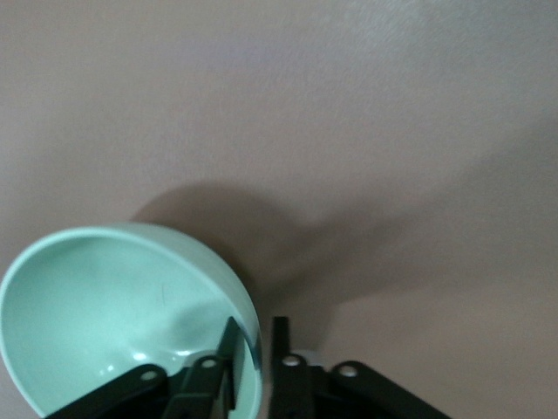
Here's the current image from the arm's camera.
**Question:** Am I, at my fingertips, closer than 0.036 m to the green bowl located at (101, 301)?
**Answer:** No.

